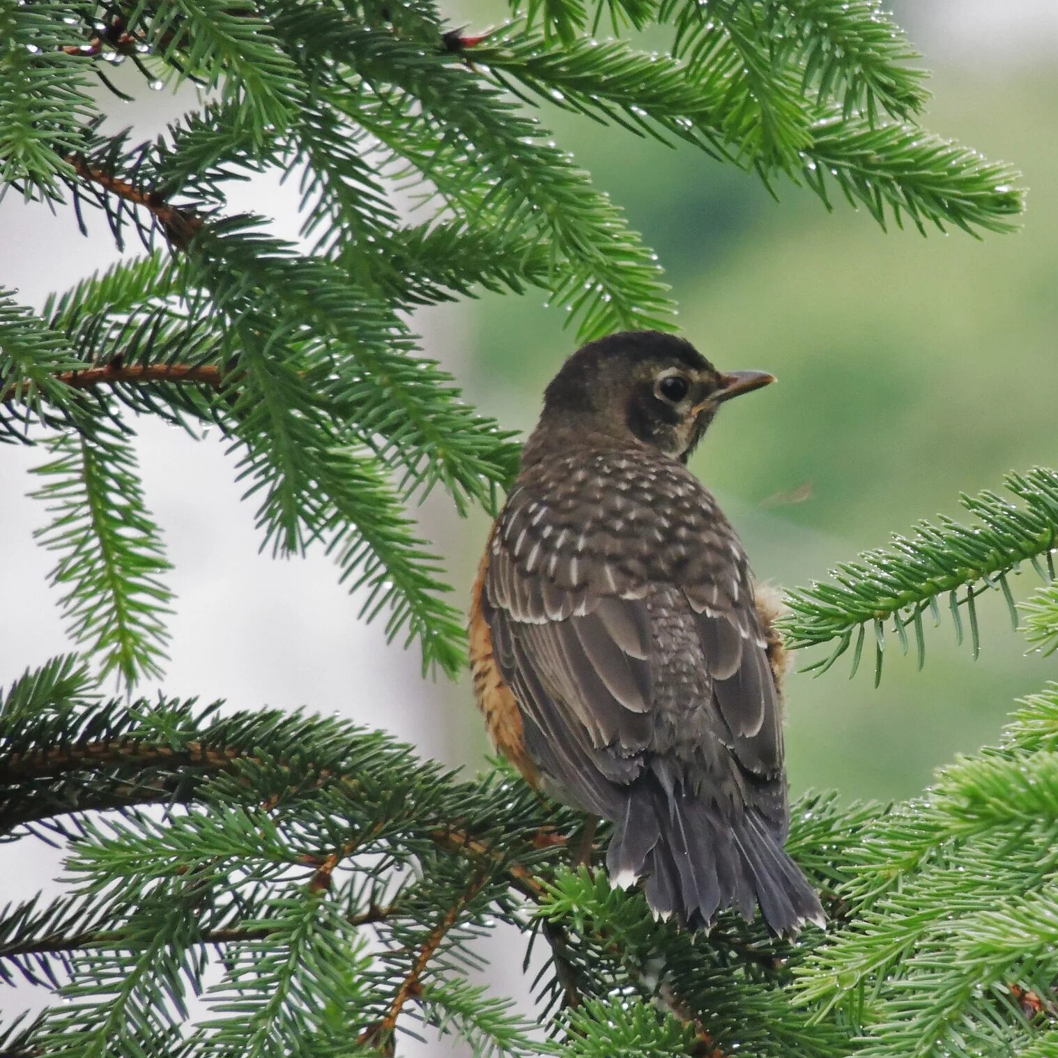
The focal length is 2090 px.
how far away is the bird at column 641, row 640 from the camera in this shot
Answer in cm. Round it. Estimated at 57 centimetres.
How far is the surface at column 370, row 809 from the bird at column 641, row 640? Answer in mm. Roughly 127 millimetres.
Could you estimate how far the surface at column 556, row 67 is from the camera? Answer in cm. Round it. Close to 50 centimetres.
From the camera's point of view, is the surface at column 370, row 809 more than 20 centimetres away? yep
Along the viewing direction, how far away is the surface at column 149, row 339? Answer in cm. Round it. Somewhere near 50 centimetres.
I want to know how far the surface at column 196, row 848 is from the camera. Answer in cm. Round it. That's 43 centimetres.
